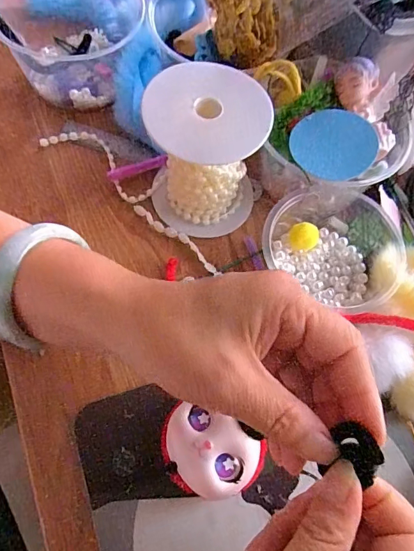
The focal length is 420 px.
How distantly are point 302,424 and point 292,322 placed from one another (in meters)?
0.043

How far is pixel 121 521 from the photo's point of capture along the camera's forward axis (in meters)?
0.234

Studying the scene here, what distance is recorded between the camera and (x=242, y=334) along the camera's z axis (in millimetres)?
171

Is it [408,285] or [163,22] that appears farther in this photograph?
[163,22]

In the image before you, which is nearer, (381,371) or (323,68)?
(381,371)

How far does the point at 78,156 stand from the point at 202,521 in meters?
0.288

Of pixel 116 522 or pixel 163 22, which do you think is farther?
pixel 163 22

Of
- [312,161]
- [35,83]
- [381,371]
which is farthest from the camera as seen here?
[35,83]

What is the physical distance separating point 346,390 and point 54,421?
0.188 meters

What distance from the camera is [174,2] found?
38.4cm

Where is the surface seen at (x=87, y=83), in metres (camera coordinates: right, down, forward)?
(-0.098, -0.157, 0.371)

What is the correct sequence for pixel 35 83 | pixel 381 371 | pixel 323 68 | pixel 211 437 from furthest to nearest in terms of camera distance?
pixel 35 83
pixel 323 68
pixel 381 371
pixel 211 437

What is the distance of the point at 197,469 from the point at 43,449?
10.4 centimetres

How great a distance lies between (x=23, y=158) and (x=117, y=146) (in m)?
0.074

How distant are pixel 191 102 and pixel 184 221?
0.087 m

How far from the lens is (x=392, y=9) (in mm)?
299

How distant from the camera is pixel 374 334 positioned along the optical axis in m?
0.261

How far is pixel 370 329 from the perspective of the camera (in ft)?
0.864

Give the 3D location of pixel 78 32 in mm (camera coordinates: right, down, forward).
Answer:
(-114, -215, 406)

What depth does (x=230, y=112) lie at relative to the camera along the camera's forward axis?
0.884 ft

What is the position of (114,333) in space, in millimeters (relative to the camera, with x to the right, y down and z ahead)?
(-41, 27, 188)

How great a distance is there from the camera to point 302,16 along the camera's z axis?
1.045 ft

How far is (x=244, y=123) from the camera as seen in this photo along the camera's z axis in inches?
10.40
